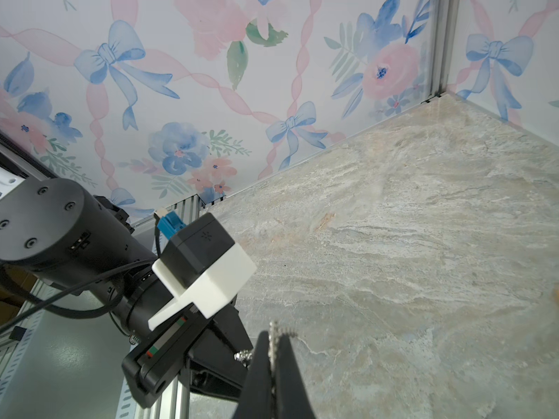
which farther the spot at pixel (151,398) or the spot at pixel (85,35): spot at pixel (85,35)
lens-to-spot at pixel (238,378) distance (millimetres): 179
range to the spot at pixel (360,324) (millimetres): 350
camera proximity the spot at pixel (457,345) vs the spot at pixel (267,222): spot at pixel (457,345)
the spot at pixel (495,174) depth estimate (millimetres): 419
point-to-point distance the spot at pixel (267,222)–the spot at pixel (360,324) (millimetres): 277
